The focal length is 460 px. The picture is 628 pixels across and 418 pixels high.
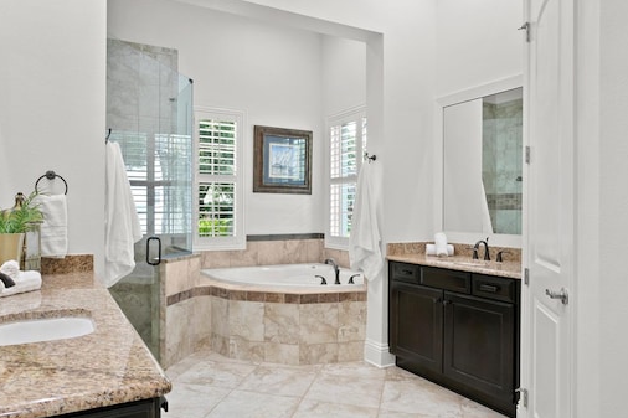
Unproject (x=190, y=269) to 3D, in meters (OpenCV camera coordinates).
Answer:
(-1.02, 0.50, 3.76)

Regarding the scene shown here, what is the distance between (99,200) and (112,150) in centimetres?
34

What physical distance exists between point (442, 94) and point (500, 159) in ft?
2.54

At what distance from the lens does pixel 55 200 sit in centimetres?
236

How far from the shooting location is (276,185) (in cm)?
511

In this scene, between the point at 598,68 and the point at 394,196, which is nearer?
the point at 598,68

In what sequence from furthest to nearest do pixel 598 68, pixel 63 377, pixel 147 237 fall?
1. pixel 147 237
2. pixel 598 68
3. pixel 63 377

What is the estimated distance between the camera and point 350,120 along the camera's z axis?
5.01 m

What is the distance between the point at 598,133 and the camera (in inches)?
59.9

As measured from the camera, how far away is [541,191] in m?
2.17

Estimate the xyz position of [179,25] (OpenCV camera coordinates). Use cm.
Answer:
(-134, -182, 452)

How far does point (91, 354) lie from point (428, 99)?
3.39m

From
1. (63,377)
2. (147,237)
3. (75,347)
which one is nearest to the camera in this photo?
(63,377)

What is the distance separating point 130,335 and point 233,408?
167cm

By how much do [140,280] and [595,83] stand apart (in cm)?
316

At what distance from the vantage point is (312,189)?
211 inches

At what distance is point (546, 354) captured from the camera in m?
2.09

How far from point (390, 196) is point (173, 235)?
1785 millimetres

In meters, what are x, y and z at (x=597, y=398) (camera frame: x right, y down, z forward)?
(0.91, 0.61, 1.54)

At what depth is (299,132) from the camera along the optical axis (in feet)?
17.3

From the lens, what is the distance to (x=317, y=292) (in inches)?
145

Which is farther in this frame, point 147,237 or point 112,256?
point 147,237

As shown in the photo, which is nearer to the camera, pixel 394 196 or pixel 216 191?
pixel 394 196
